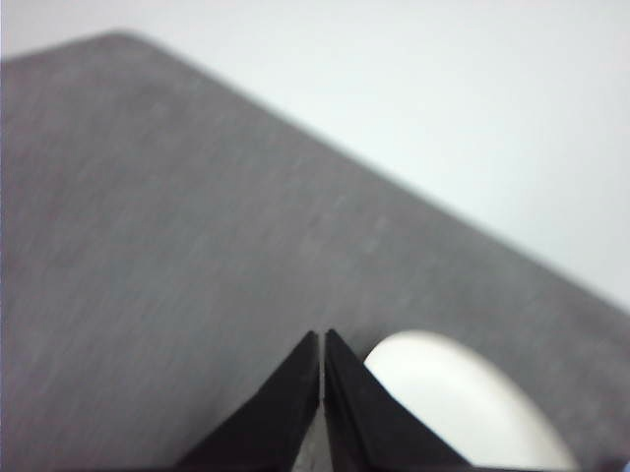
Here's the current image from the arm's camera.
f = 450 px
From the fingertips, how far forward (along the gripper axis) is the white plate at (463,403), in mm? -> About 187 mm, forward only.
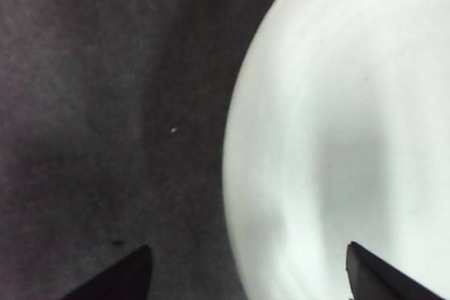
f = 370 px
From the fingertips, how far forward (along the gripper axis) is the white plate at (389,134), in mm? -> About 40 mm, forward only.
